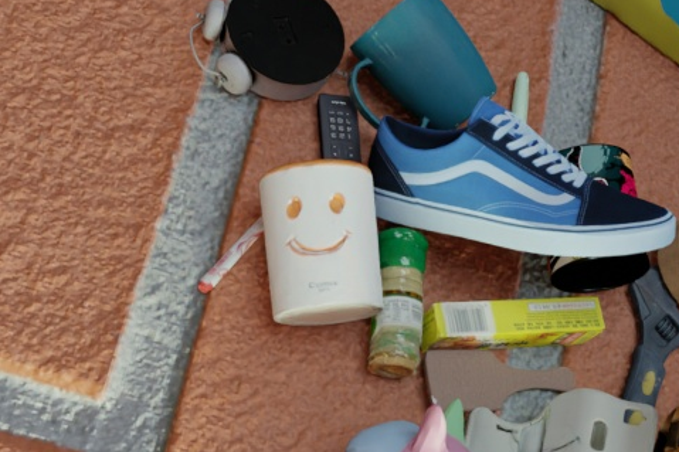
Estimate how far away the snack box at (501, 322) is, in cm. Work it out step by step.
Edge pixels: (423, 326), (604, 320)
Actual span parallel to the image plane: about 14.2 cm
Span in the image = sqrt((604 - 423)^2 + (326 - 320)^2) = 181 px
Focal length: about 1300 px
Distance from the camera = focal length * actual span / span in the image = 1300 * 14.2 / 181 = 102.0 cm
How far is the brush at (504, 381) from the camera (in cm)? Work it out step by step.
Edge pixels: (425, 380), (574, 380)
Actual span parallel to the image plane: about 11.7 cm
Span in the image = 574 - 425 = 149 px
Distance from the camera = focal length * actual span / span in the image = 1300 * 11.7 / 149 = 102.1 cm
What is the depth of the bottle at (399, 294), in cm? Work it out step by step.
Edge pixels: (405, 227), (391, 378)
Actual span parallel to the image plane: about 11.5 cm
Span in the image = sqrt((405 - 391)^2 + (378 - 227)^2) = 152 px
Distance from the camera = focal length * actual span / span in the image = 1300 * 11.5 / 152 = 98.4 cm
